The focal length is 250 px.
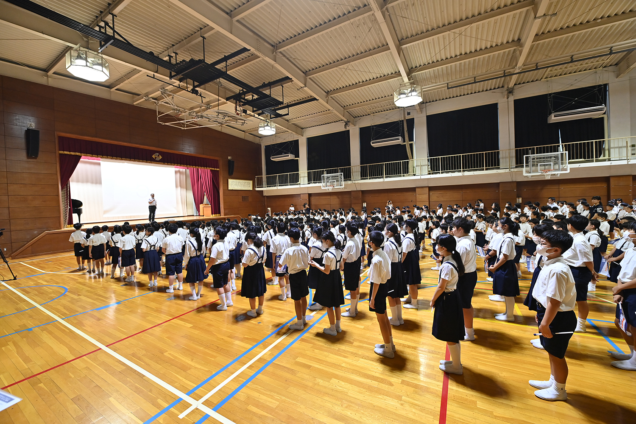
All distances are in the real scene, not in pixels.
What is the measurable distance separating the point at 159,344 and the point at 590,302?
7.28 meters

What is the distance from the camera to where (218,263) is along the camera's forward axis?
15.3 ft

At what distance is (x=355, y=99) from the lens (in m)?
14.3

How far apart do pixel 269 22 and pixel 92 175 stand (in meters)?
12.5

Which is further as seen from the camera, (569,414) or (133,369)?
(133,369)

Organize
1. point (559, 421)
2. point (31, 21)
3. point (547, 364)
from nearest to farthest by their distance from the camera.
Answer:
point (559, 421) → point (547, 364) → point (31, 21)

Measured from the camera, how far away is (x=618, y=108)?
1116 centimetres

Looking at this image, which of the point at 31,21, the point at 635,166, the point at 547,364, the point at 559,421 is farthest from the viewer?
the point at 635,166

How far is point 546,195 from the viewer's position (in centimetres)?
1248

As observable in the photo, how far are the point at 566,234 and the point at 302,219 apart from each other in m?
6.55

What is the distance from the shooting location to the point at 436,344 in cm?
344

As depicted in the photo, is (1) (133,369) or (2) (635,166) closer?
(1) (133,369)

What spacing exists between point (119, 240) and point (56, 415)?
520 cm

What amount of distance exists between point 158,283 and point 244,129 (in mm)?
14147

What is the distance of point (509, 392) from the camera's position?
2.54 m

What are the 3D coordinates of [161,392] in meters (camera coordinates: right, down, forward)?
(-1.69, 1.95, 2.73)

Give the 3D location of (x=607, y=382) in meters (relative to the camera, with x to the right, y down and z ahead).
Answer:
(2.98, 1.75, 2.61)

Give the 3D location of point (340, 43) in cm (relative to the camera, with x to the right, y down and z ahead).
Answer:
(82, -620, 930)

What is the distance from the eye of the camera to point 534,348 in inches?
128

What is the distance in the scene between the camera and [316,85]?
1239 cm

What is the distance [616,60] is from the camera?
10844 mm

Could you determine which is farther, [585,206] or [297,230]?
[585,206]

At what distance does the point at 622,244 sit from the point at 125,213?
64.2 feet
